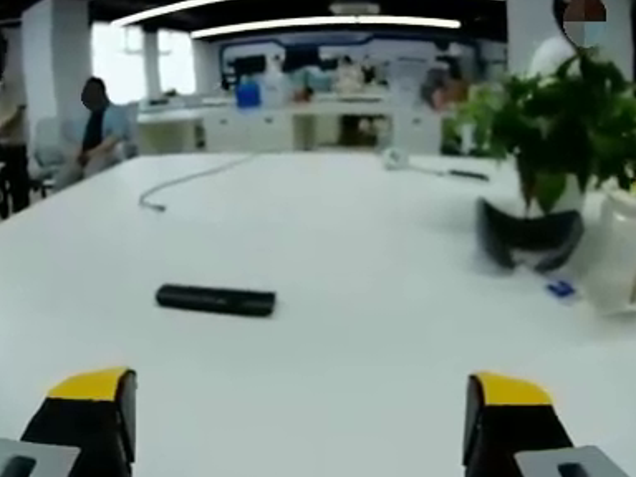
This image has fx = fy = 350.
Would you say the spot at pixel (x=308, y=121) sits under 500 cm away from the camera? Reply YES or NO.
YES
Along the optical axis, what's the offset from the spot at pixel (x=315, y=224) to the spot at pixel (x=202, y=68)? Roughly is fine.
~390 cm
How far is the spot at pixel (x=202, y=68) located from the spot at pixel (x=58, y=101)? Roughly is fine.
~240 cm
